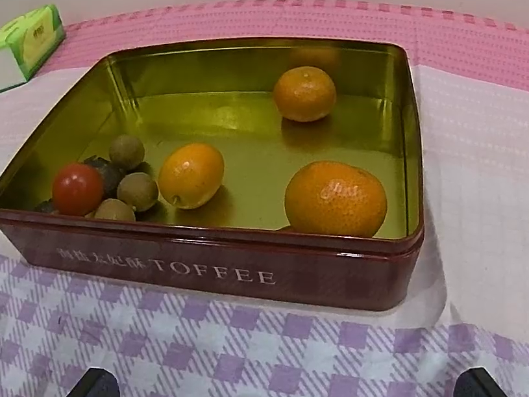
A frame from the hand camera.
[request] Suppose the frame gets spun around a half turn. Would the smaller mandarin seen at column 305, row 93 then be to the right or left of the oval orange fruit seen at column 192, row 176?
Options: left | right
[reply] left
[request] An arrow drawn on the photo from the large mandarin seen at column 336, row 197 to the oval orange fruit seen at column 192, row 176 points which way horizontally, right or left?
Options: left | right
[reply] left
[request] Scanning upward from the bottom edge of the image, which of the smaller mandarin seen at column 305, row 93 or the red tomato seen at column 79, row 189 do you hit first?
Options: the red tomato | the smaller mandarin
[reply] the red tomato
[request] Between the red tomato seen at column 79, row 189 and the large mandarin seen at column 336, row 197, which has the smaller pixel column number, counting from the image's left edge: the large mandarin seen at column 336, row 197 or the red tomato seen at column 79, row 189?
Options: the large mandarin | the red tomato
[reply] the red tomato
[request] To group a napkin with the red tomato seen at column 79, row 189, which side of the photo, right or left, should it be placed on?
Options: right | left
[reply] left
